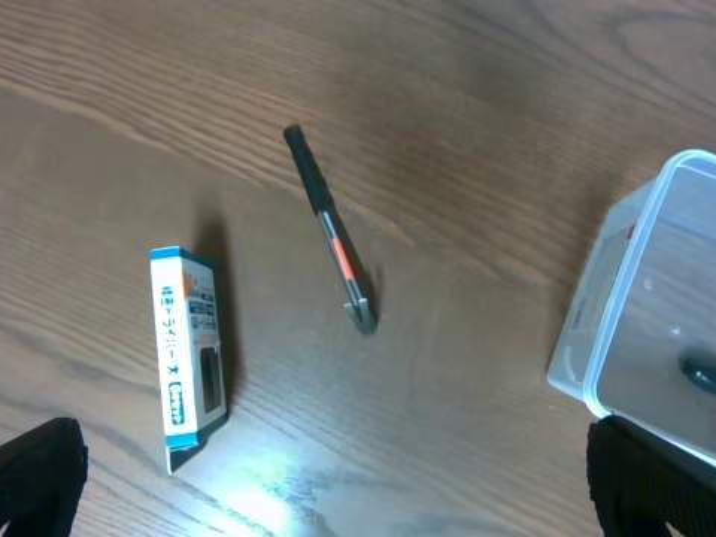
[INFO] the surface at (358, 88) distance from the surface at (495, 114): 122 mm
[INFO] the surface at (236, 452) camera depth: 385 mm
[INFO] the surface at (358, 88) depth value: 426 mm
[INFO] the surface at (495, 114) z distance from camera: 424 mm
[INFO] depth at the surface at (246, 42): 431 mm
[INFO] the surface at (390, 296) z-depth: 402 mm
